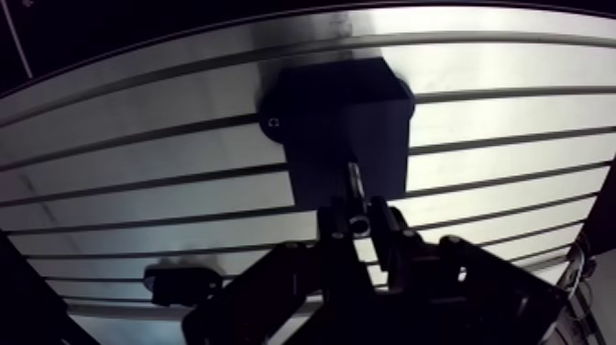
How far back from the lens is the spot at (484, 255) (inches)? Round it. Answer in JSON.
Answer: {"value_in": 5}
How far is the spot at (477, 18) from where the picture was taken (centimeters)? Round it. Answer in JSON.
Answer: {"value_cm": 21}
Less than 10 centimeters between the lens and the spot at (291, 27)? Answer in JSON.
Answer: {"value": false}
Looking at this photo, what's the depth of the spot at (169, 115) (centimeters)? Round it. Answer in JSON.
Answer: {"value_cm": 26}
